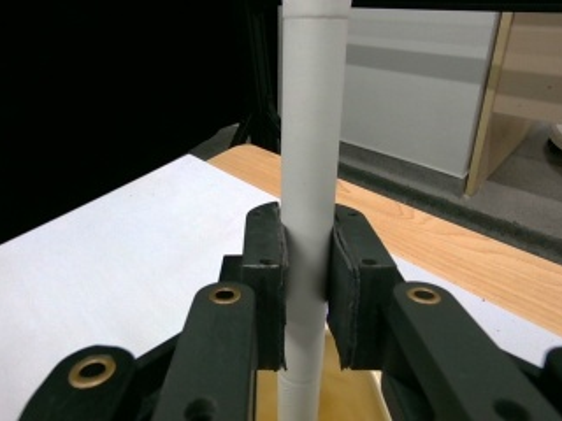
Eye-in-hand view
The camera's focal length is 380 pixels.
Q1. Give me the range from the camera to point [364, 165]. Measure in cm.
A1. Around 164.9 cm.

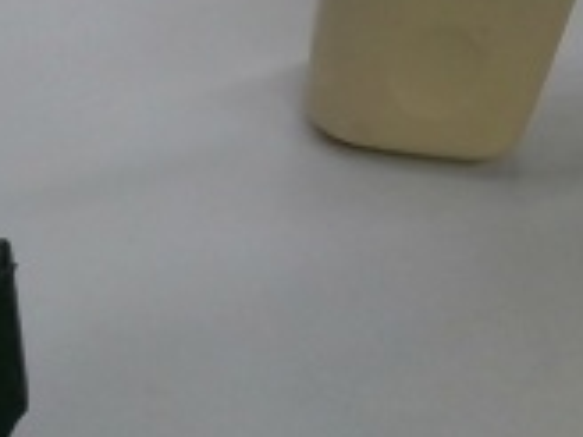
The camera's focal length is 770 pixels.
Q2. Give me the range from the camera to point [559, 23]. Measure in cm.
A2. Around 25.3 cm.

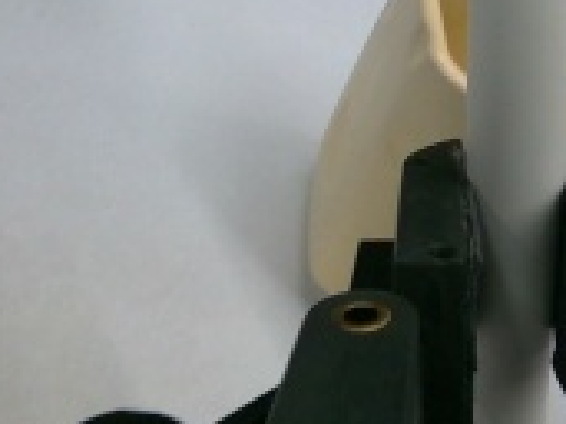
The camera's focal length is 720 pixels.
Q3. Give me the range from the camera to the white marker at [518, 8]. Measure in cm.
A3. Around 7.6 cm.

